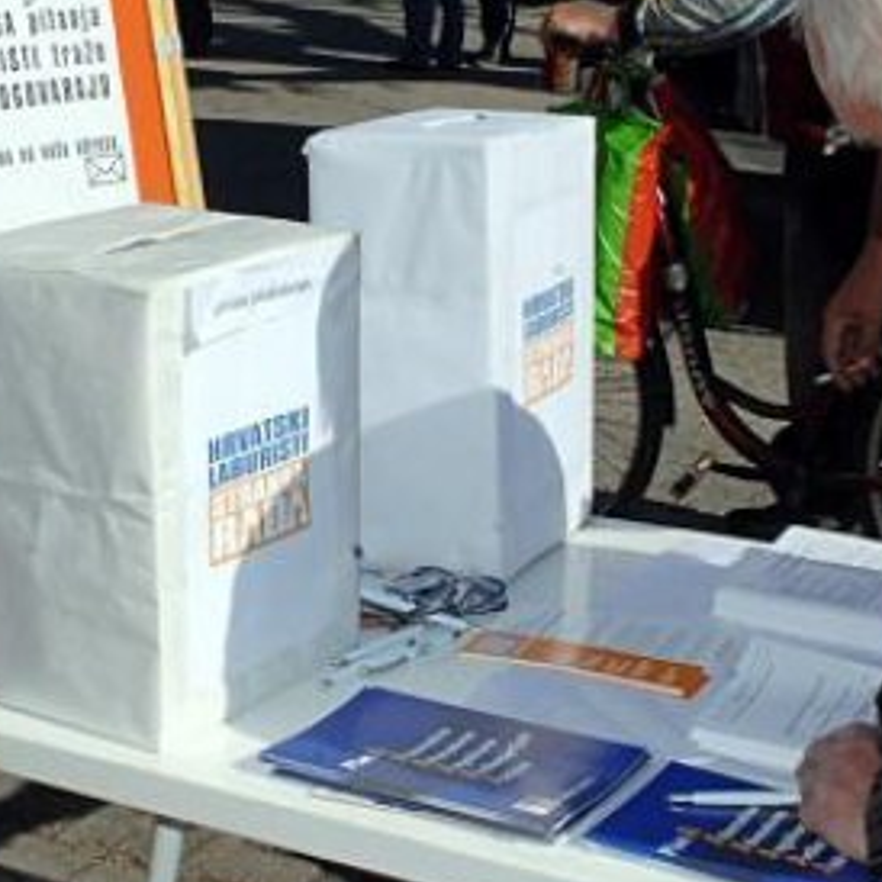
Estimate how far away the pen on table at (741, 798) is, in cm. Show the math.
Edges: (667, 798), (798, 798)
Real size ≈ 12.2 cm
Apparent size = 798 - 667 = 131 px
Focal length ≈ 2170 px
Distance = focal length · real size / apparent size = 2170 · 12.2 / 131 = 202.1 cm
